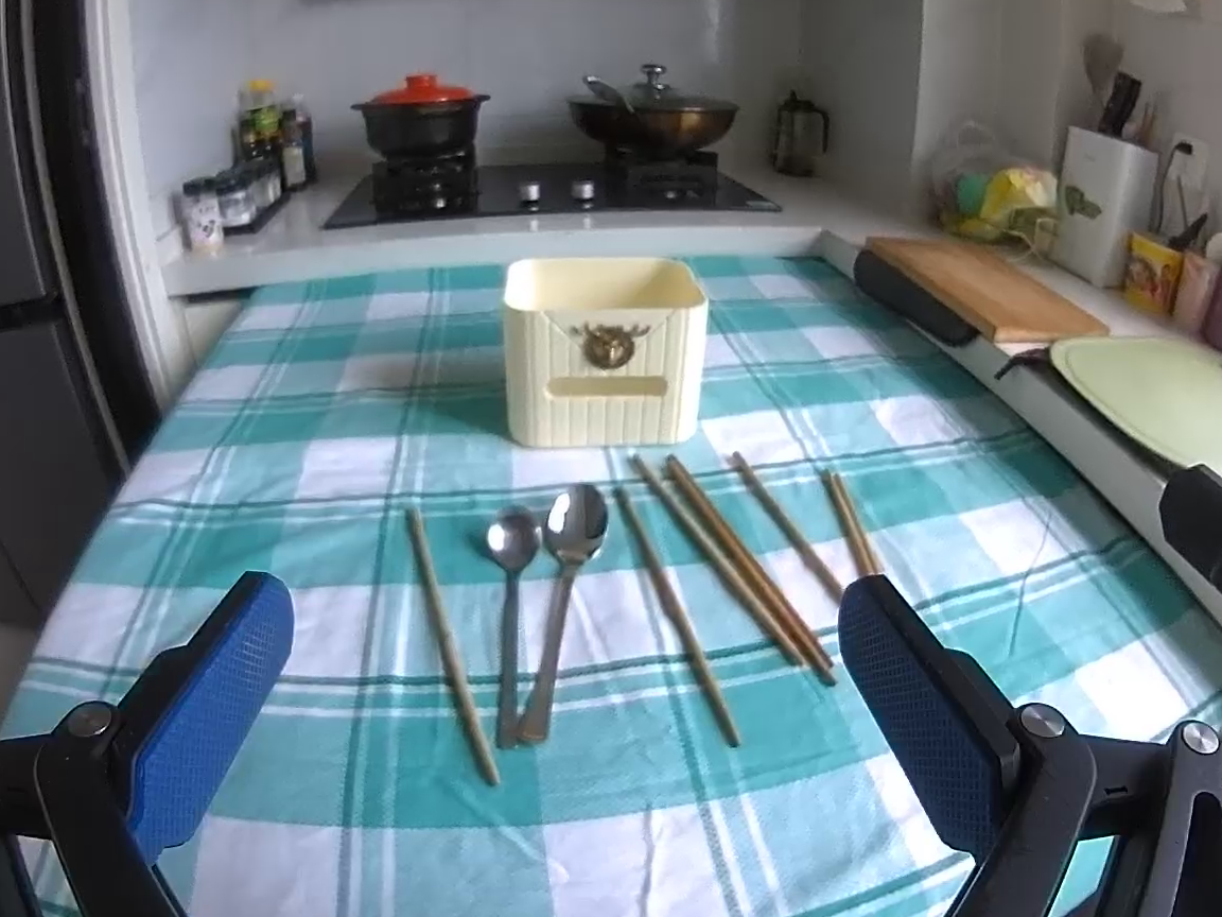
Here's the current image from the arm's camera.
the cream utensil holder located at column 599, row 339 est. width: 158 mm.
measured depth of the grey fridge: 828 mm.
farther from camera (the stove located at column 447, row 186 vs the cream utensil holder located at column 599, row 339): The stove.
